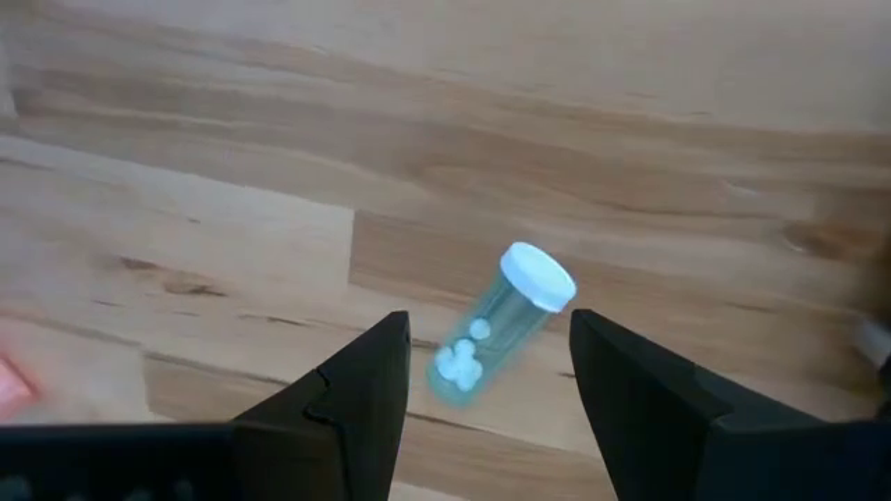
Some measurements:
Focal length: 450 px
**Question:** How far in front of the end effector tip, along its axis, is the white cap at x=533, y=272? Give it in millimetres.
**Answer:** 44 millimetres

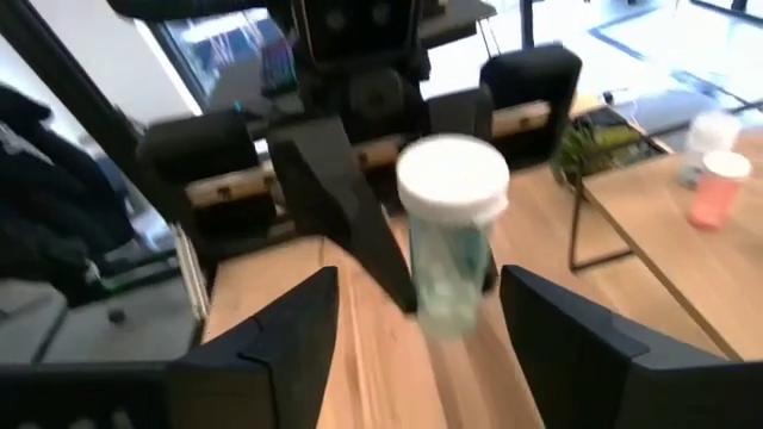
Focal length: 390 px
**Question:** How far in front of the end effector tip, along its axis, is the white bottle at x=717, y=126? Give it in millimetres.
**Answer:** 230 millimetres

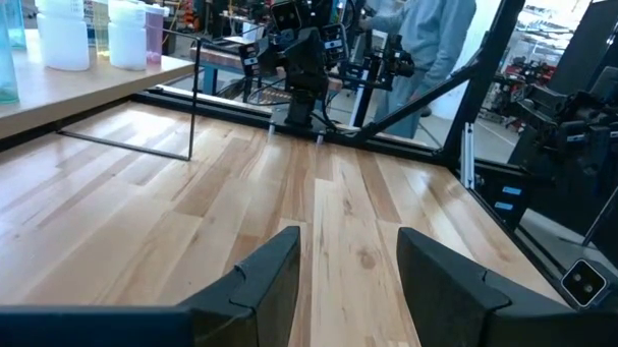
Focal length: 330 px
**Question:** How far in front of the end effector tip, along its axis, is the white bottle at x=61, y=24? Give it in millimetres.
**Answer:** 208 millimetres

